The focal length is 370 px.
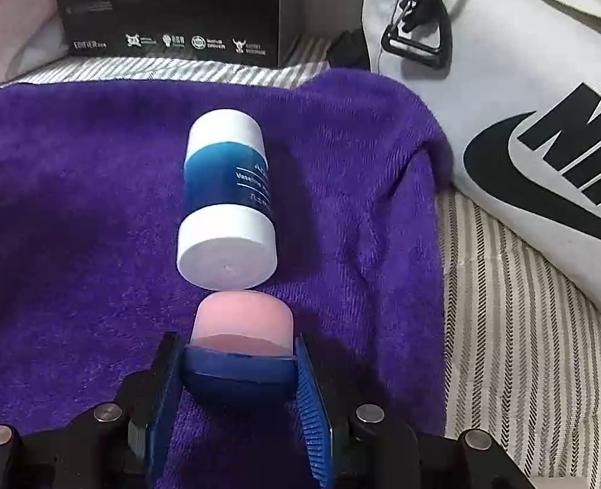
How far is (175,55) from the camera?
0.267 metres

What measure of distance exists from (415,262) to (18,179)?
21.6 cm

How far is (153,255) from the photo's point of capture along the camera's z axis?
0.485 ft

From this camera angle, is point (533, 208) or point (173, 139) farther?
point (173, 139)

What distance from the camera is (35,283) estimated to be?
0.436 ft

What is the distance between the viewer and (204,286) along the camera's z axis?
5.25 inches

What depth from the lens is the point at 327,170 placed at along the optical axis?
17.8 centimetres

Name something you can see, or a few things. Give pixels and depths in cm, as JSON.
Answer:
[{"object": "rounded pink cap", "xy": [243, 320], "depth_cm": 11.3}]

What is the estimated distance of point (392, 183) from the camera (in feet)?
0.516

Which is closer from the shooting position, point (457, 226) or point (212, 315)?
point (212, 315)

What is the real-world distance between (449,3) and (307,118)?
0.302ft

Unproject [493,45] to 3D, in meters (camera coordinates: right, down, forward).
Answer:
(0.088, -0.085, 0.128)

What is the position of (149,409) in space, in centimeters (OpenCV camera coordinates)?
(-3.3, 3.7, 7.2)

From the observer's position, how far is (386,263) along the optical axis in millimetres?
144

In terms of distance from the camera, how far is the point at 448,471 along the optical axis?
0.066 metres

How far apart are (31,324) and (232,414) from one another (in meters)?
0.093

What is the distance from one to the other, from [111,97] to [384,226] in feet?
0.533

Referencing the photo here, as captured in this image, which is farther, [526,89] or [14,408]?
[526,89]
